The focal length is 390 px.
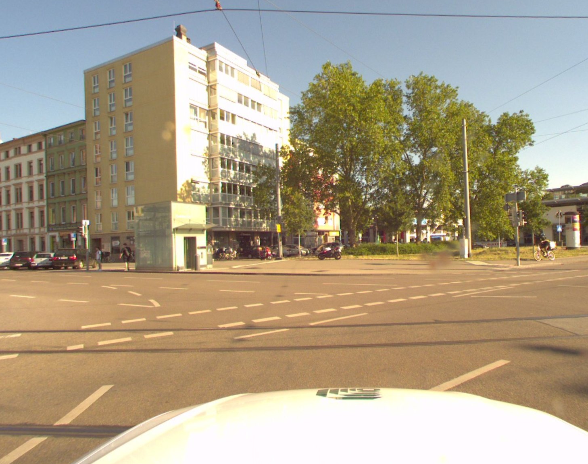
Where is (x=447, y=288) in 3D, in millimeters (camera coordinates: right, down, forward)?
(4568, 1638, 11020)

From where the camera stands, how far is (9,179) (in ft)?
199

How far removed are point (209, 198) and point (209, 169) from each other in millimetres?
3223

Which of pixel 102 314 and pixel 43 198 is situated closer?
pixel 102 314

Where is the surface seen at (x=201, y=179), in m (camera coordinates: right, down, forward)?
(-9.75, -5.60, 44.26)

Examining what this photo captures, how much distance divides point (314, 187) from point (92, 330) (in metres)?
43.4

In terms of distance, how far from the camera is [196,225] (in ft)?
85.7

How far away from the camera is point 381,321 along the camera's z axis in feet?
23.3

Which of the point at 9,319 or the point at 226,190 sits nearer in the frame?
the point at 9,319

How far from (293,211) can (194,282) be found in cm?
1948

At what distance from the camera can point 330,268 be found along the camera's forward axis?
71.4 ft

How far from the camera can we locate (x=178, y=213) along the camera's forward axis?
2520 centimetres

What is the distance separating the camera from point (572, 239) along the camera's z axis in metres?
39.2

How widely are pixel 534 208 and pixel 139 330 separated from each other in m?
32.2

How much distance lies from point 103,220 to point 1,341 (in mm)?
44213

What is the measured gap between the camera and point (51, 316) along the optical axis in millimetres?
9964

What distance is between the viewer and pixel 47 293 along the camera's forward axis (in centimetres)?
1529

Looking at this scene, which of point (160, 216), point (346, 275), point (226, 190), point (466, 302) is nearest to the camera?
point (466, 302)

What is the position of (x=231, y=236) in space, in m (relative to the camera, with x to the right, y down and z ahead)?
(-7.11, 0.57, 47.74)

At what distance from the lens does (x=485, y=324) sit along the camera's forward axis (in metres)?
6.38

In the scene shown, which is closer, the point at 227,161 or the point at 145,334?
the point at 145,334

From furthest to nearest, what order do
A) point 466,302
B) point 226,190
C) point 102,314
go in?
1. point 226,190
2. point 102,314
3. point 466,302

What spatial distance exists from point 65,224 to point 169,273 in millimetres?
35670
